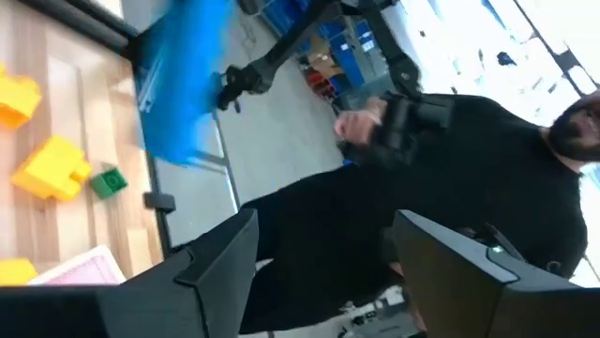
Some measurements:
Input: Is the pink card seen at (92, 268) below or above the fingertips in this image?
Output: below
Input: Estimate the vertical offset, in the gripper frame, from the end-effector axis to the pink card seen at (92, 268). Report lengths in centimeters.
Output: 16.8 cm down
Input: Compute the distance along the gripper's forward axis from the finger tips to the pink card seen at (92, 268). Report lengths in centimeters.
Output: 19.0 cm
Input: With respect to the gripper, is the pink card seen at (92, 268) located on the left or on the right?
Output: left
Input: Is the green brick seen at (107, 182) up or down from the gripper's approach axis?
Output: down
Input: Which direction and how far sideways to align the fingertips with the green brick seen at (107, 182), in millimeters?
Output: 272 mm left
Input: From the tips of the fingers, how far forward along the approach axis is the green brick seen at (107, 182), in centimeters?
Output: 27.8 cm
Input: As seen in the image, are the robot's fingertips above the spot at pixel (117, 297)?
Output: yes
